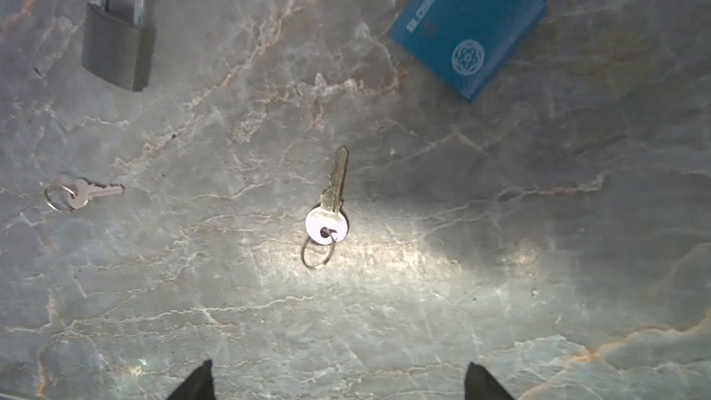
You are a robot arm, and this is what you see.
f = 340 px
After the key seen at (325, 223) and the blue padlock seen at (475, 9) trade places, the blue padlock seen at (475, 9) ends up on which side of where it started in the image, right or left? Left.
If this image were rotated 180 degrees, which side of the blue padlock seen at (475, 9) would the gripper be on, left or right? Right.
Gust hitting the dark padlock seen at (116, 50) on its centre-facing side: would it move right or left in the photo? Left.
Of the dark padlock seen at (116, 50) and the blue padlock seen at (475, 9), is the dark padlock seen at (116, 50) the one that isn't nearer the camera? Yes.
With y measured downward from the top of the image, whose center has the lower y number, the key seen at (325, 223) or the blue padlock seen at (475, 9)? The blue padlock.
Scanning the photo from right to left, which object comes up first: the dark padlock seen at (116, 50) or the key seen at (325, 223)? The key.
